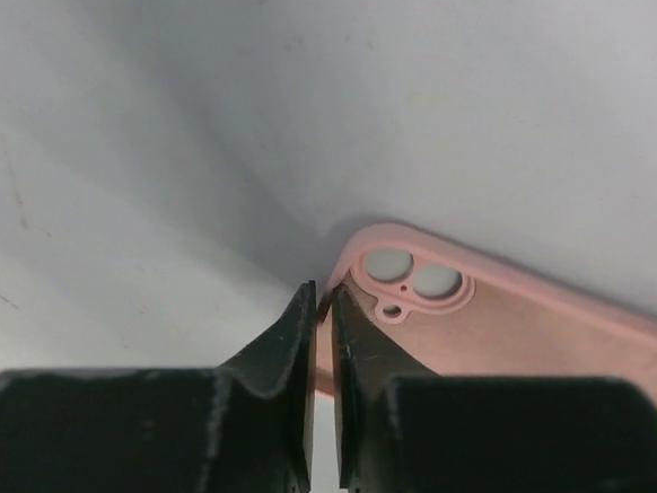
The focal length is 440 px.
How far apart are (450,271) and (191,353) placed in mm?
105

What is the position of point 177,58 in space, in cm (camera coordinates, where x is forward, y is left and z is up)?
(11.8, 4.1, 5.1)

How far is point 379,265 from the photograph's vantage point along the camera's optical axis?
5.65 inches

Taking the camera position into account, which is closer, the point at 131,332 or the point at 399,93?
the point at 399,93

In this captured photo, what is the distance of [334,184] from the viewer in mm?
134

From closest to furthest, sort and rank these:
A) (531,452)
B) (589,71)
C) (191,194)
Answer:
1. (531,452)
2. (589,71)
3. (191,194)

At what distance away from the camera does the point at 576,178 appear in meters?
0.129

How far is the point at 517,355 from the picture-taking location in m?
0.156

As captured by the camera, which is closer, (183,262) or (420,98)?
(420,98)

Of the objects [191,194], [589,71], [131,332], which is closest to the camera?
[589,71]

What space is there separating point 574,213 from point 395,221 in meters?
0.054

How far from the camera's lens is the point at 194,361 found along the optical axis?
0.580ft

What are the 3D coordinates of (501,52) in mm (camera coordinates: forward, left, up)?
(112, -45, 50)

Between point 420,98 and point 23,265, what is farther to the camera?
point 23,265

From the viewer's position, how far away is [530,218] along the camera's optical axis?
0.446 feet

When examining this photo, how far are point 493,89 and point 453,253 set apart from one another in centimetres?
4.9

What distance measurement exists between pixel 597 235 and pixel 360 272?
0.075 meters

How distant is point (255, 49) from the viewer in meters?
0.116

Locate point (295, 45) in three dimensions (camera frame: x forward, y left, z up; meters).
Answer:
(0.115, 0.009, 0.053)

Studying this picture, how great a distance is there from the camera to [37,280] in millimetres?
160

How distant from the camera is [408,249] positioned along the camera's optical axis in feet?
0.448

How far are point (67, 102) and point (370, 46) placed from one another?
8.8 centimetres

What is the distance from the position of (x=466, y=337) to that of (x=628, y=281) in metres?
0.056
